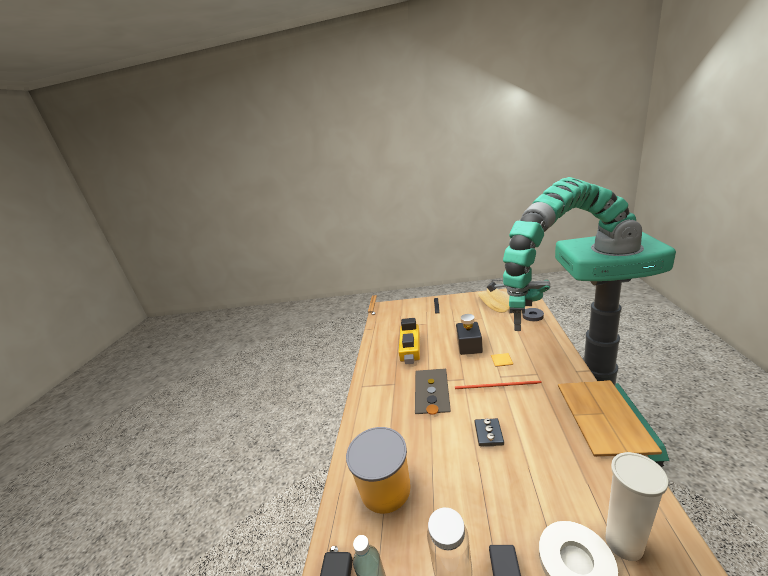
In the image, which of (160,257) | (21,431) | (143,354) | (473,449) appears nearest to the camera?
(473,449)

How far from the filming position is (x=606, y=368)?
5.605 ft

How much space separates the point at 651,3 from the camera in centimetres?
274.6

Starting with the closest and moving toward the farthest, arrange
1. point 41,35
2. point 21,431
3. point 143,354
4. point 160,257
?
1. point 41,35
2. point 21,431
3. point 143,354
4. point 160,257

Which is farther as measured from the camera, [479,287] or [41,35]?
[479,287]

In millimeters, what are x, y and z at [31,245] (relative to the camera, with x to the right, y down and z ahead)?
(-3339, -403, 3324)

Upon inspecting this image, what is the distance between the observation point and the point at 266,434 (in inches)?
93.31

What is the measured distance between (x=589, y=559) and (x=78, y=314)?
15.363 ft

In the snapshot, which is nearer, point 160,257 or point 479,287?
point 479,287

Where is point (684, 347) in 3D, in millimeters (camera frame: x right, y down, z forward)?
(2094, 415, 2446)

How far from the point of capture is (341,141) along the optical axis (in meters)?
3.394

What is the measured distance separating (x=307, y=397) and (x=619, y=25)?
12.593 feet

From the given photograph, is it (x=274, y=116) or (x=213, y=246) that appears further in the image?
(x=213, y=246)

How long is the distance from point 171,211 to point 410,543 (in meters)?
4.108

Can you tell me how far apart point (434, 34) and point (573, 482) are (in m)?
3.332

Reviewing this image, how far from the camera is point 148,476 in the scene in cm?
221.8

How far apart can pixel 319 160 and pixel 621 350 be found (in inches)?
120.73

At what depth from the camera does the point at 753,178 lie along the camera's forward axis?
82.04 inches

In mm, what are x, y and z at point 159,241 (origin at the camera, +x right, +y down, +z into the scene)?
(-2587, -536, 4044)

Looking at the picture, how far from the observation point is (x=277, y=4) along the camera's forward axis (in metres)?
2.443

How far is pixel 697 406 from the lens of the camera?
200.9 cm

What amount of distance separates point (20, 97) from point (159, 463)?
375.7 cm

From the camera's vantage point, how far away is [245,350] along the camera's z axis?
3.395 m
